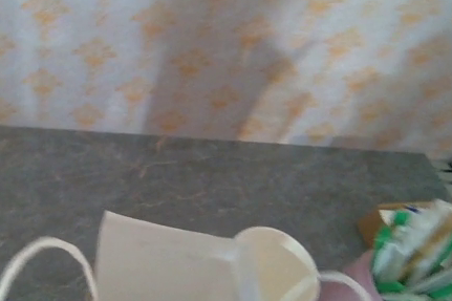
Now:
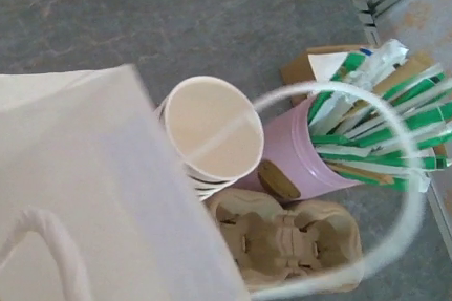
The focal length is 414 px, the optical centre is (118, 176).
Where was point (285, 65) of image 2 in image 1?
[360, 219]
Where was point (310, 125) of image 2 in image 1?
[374, 273]
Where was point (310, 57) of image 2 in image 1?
[382, 212]
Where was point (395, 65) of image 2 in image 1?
[448, 222]
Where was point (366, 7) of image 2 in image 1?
[447, 167]
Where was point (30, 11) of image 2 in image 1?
[130, 173]
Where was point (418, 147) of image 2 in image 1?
out of view
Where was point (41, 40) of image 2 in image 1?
[137, 195]
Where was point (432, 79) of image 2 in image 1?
out of view
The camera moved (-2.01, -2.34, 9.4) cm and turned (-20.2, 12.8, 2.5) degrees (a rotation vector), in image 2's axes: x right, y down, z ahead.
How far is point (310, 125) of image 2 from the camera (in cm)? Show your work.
Same point in image 1: (374, 273)
Lens distortion: small
Without the rotation = (374, 273) rotated by (20.2, -12.8, -2.5) degrees = (257, 114)
Shift in x = 257 − 310 = -53 px
Pixels from centre = 257 − 118 = 139 px
Depth = (focal length × move right − pixels from centre × move ahead) ÷ shift = (414 × (-2.01) − 139 × 9.4) ÷ (-53) = (-832.14 − 1306.6) ÷ (-53) = -2138.74 ÷ (-53) = 40.4 cm
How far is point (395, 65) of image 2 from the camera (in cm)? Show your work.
Same point in image 1: (448, 222)
Lens distortion: small
Without the rotation = (448, 222) rotated by (20.2, -12.8, -2.5) degrees = (322, 66)
Shift in x = 322 − 395 = -73 px
Pixels from centre = 322 − 118 = 204 px
Depth = (focal length × move right − pixels from centre × move ahead) ÷ shift = (414 × (-2.01) − 204 × 9.4) ÷ (-73) = (-832.14 − 1917.6) ÷ (-73) = -2749.74 ÷ (-73) = 37.7 cm
